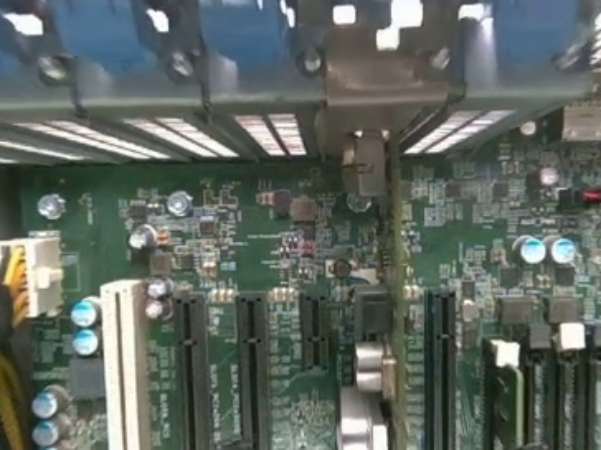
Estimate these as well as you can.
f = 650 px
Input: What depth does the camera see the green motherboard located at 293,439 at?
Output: 21.5 cm
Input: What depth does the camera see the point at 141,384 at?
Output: 20.9 cm
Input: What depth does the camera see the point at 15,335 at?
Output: 20.8 cm
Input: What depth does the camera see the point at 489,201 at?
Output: 21.1 cm
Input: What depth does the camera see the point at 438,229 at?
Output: 21.2 cm
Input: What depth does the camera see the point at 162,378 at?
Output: 21.6 cm
